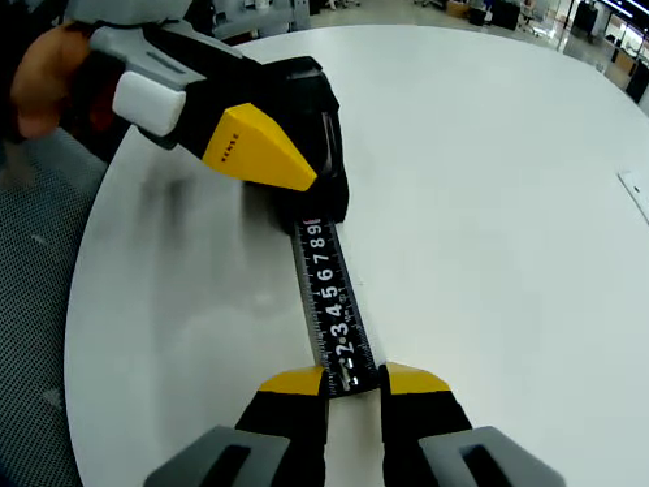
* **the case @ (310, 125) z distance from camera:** 124 mm
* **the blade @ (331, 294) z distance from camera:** 130 mm
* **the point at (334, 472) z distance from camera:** 99 mm
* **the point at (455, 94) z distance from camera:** 246 mm
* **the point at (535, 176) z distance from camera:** 180 mm
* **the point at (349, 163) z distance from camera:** 196 mm
